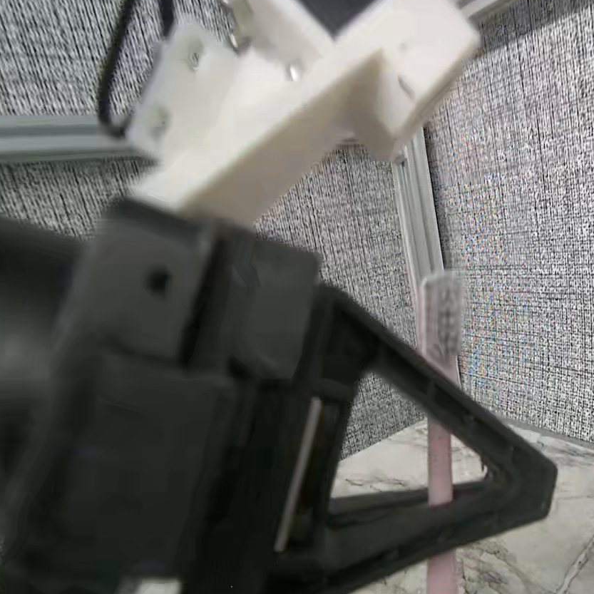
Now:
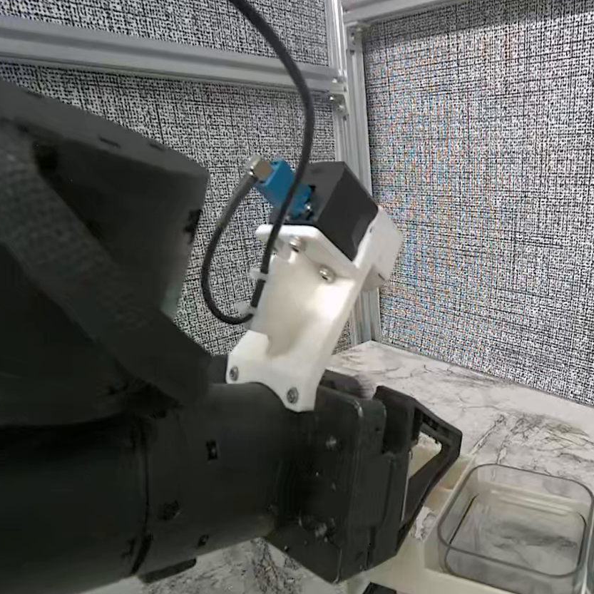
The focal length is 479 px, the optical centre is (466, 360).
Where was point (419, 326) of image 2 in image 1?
[503, 386]
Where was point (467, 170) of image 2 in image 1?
[543, 197]
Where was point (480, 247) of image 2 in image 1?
[567, 288]
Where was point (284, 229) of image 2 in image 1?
moved
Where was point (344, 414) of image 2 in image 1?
moved
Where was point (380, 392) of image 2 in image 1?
moved
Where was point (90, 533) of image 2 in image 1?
moved
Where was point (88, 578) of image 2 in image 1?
moved
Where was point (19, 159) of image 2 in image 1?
moved
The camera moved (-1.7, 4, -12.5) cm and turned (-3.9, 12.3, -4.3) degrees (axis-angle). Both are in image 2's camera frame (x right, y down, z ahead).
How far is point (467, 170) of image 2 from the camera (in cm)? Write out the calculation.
Same point in image 1: (543, 197)
Lens distortion: small, but non-square pixels can throw off triangulation
Depth ≈ 69.8 cm
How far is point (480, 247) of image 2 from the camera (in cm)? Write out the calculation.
Same point in image 1: (567, 288)
Lens distortion: small, but non-square pixels can throw off triangulation
Depth ≈ 72.0 cm
